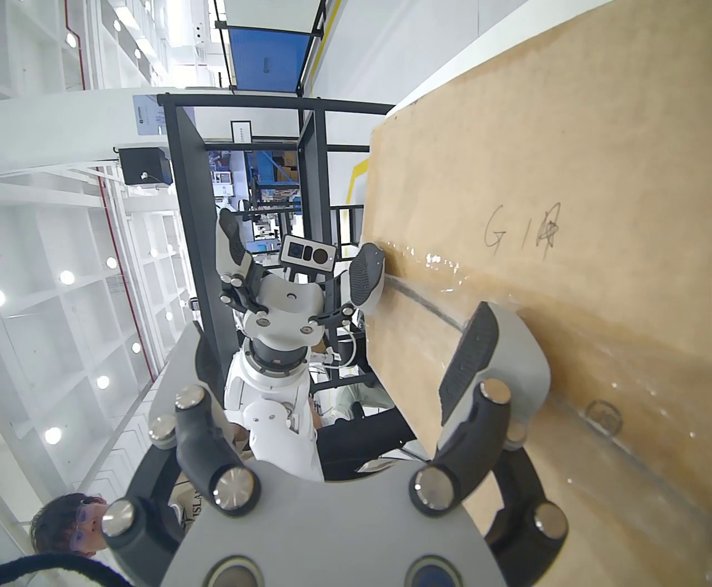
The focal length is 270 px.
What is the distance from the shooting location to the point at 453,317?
0.151m

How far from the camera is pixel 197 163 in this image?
68.7 cm

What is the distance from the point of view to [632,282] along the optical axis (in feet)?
0.226

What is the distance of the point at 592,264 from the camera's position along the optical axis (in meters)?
0.079

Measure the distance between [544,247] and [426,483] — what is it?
0.088 metres

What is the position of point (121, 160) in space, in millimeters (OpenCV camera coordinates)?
(-2441, -1456, 2816)

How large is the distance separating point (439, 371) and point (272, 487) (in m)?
0.134

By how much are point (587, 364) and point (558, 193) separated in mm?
58

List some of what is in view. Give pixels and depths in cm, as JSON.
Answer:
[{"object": "lid", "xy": [584, 167], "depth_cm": 7.8}]

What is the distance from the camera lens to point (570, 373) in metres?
0.089

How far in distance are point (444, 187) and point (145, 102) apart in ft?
12.086

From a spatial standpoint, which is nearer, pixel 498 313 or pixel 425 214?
pixel 498 313

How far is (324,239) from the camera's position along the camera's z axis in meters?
0.685

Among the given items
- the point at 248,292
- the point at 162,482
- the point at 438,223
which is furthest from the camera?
the point at 248,292

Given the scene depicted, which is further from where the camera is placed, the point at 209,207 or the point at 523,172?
the point at 209,207

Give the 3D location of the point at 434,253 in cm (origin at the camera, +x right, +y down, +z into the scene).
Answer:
(5.4, -2.3, 16.1)

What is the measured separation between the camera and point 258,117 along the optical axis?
9.327ft

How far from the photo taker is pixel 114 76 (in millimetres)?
3329
